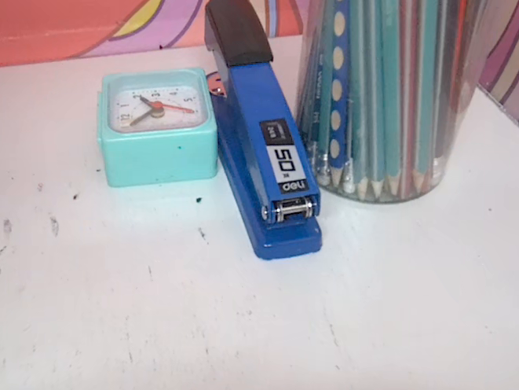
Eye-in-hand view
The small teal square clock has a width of 2.4 inches.
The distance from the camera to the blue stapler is 9.8 inches.
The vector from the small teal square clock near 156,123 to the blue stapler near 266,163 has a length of 2.7 inches.
